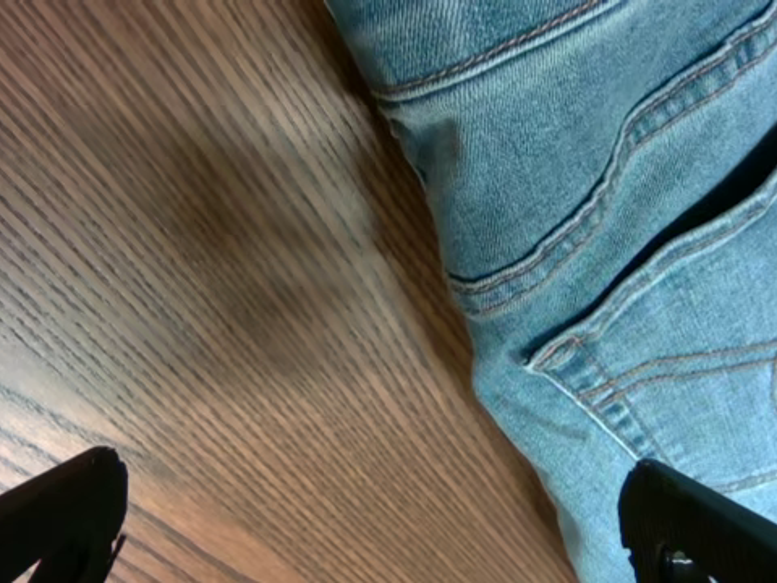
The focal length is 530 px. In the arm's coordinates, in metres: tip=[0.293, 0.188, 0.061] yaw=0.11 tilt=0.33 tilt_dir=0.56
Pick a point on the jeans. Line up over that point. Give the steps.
Jeans: pixel (646, 138)
Where the gripper would land: (306, 334)
Error right in the image ≈ 0.090 m
Error up in the image ≈ 0.058 m
Image right, in the arm's axes = (cos(yaw), sin(yaw)) = (cos(0.11), sin(0.11)) = (0.994, 0.110)
Image up, in the arm's axes = (-sin(yaw), cos(yaw)) = (-0.110, 0.994)
Move = error right × image right + error up × image up = 0.090 × (0.994, 0.110) + 0.058 × (-0.110, 0.994) = (0.083, 0.068) m
Goal = tip + move = (0.293, 0.188) + (0.083, 0.068) = (0.376, 0.256) m
Length of the move = √(0.083² + 0.068²) = 0.107 m
Already lined up (within 0.02 m)? 0.107 ≥ 0.02, so no
